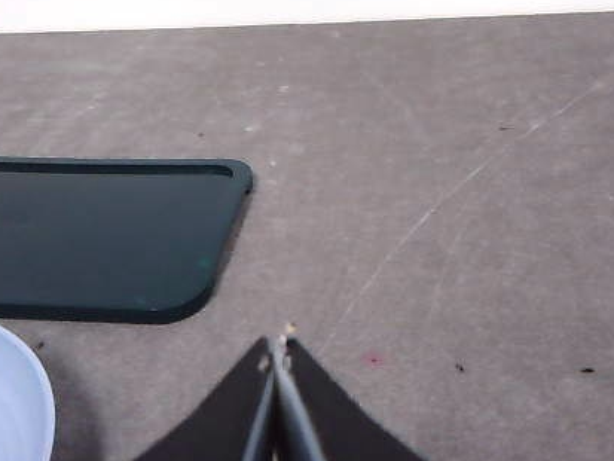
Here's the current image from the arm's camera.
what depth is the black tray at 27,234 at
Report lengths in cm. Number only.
39.2
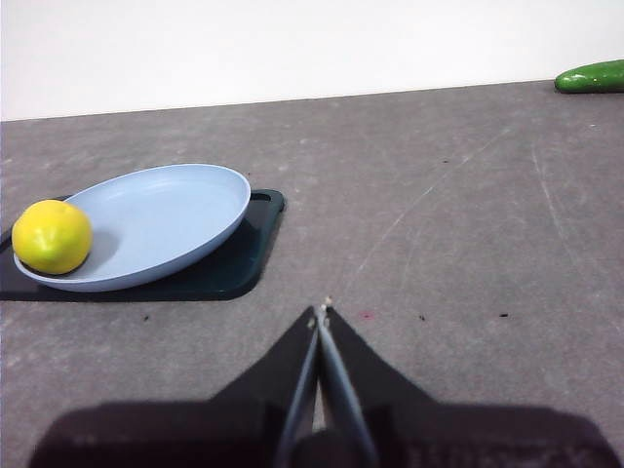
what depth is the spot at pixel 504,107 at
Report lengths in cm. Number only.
62.4
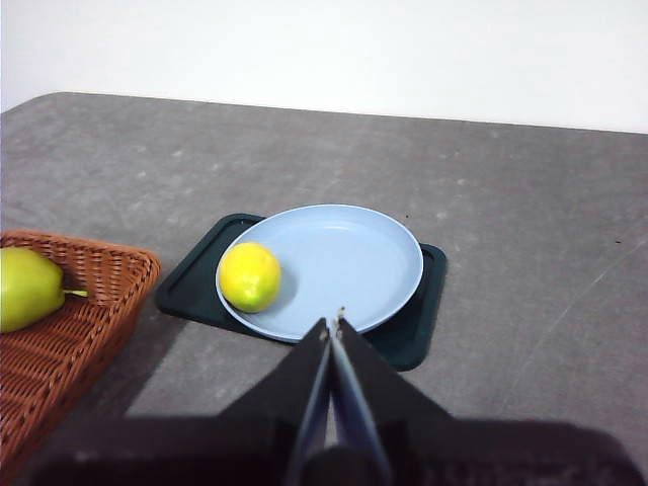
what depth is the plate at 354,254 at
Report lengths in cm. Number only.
47.7
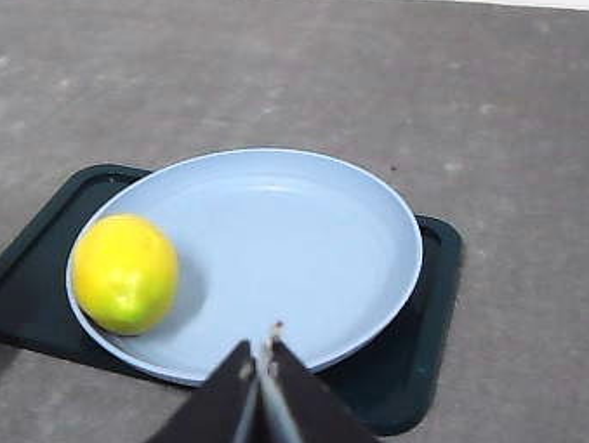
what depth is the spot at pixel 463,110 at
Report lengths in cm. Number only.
60.7
